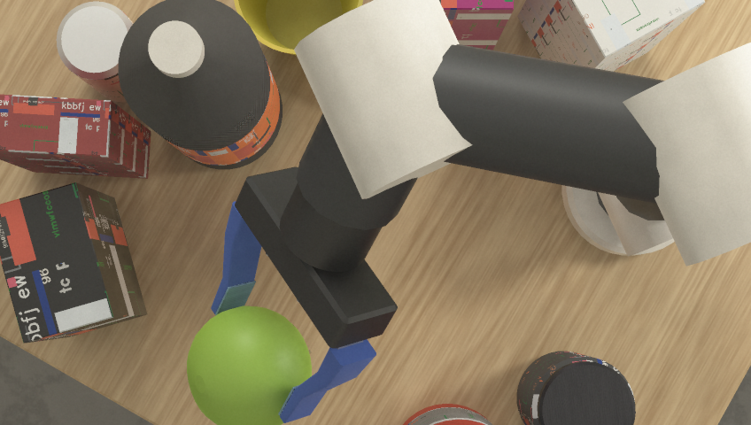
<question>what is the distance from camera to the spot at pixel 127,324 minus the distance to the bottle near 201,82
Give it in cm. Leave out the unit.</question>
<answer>27.0</answer>
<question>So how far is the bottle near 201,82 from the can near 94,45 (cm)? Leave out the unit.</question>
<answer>17.4</answer>
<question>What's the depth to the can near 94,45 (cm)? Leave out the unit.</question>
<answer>107.8</answer>
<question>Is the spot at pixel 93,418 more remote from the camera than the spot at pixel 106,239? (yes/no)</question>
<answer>yes</answer>
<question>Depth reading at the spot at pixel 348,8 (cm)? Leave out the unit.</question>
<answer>117.4</answer>
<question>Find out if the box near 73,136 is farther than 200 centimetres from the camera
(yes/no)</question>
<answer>no</answer>
